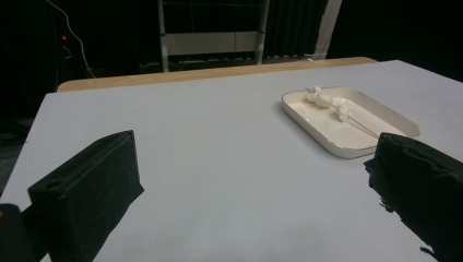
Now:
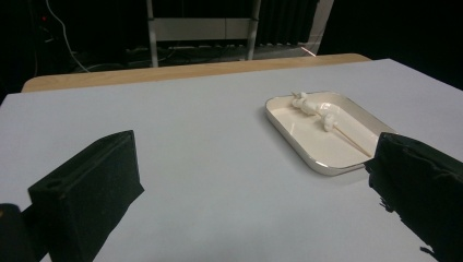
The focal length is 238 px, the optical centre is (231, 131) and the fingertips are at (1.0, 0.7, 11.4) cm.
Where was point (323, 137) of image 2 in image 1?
[339, 126]
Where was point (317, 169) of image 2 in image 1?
[336, 153]
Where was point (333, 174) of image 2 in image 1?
[352, 156]
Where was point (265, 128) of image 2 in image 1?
[282, 119]
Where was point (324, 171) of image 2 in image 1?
[343, 154]
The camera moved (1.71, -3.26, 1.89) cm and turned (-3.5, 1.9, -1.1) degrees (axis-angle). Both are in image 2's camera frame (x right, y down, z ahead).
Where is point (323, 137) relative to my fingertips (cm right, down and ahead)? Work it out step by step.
In image 1: (339, 126)
Lens distortion: small
With the camera's turn undone = (339, 126) rotated by (3.5, -1.9, 1.1) degrees = (330, 114)
Parallax in y = 114 - 137 = -23 px
Pixels from centre = 114 - 131 = -17 px
Depth = (focal length * move down - pixels from centre * move ahead) / parallax = (238 * (-3.26) - (-17) * 1.89) / (-23) = (-775.88 - (-32.13)) / (-23) = -743.75 / (-23) = 32.3 cm
Right of the camera = (x - centre x) * depth / focal length = (323 - 231) * 32.3 / 238 = 12.5 cm
Down from the camera = (y - centre y) * depth / focal length = (137 - 131) * 32.3 / 238 = 0.8 cm
Offset = (right, down, depth) - fingertips = (12.5, 0.8, 32.3) - (1.0, 0.7, 11.4) = (11.5, 0.1, 20.9) cm
Between the fingers? no
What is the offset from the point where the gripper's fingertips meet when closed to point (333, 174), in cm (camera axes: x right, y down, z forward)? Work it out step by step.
In image 1: (352, 156)
Lens distortion: small
With the camera's turn undone = (352, 156) rotated by (3.5, -1.9, 1.1) degrees = (341, 143)
Parallax in y = 143 - 174 = -31 px
Pixels from centre = 143 - 131 = 12 px
Depth = (focal length * move down - pixels from centre * move ahead) / parallax = (238 * (-3.26) - 12 * 1.89) / (-31) = (-775.88 - 22.68) / (-31) = -798.56 / (-31) = 25.8 cm
Right of the camera = (x - centre x) * depth / focal length = (333 - 231) * 25.8 / 238 = 11.1 cm
Down from the camera = (y - centre y) * depth / focal length = (174 - 131) * 25.8 / 238 = 4.7 cm
Offset = (right, down, depth) - fingertips = (11.1, 4.7, 25.8) - (1.0, 0.7, 11.4) = (10.1, 4.0, 14.4) cm
Between the fingers? no
